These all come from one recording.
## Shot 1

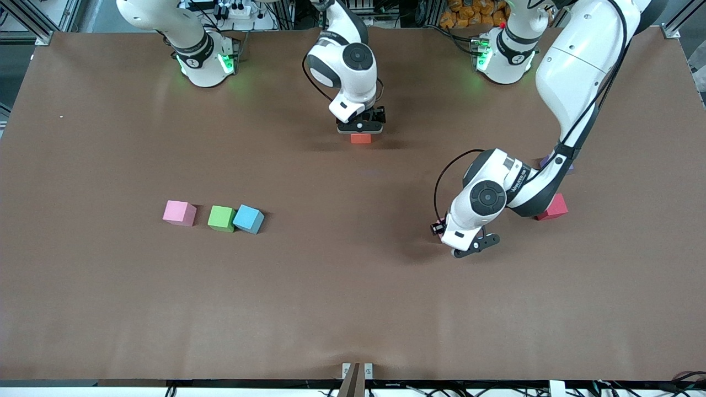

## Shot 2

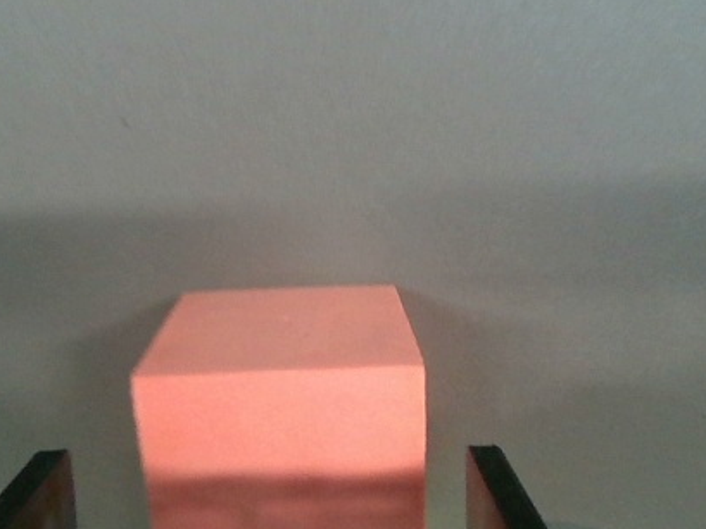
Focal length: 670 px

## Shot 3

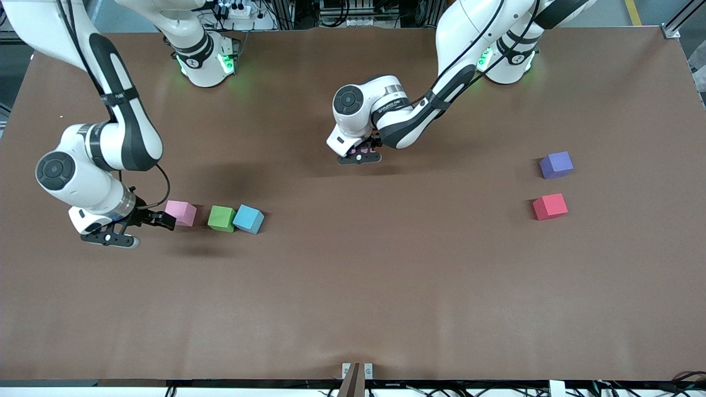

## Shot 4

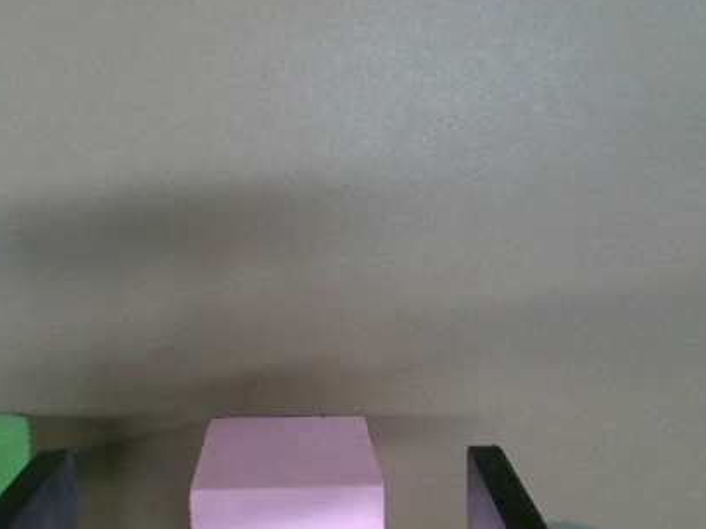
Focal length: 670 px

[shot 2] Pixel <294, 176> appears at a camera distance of 7.4 inches.
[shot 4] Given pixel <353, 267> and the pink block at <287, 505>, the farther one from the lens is pixel <353, 267>.
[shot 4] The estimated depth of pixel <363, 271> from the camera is 10.3 inches.
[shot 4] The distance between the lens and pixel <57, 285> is 10.0 inches.
